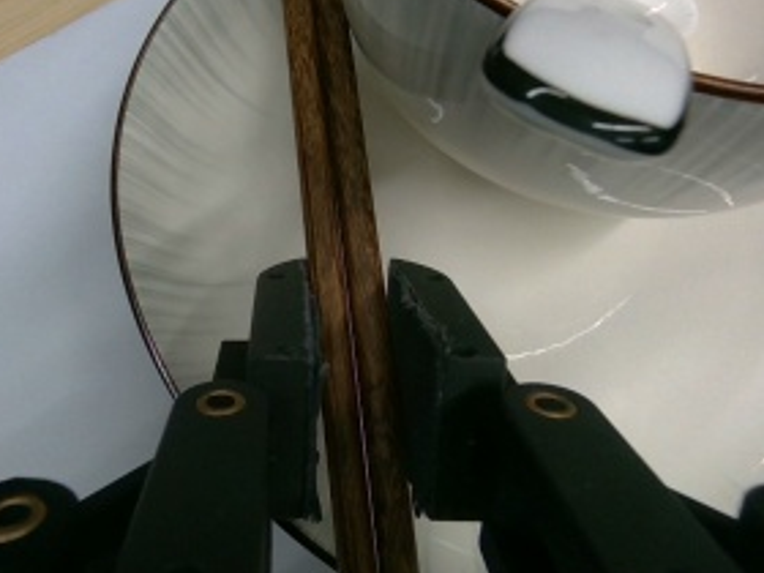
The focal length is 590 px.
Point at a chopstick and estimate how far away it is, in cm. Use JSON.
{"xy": [366, 478], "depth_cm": 8.2}
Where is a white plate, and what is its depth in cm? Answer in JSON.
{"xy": [697, 320], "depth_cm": 13.3}
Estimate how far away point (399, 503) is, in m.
0.08
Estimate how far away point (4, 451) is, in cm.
12.4
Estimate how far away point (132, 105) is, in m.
0.12
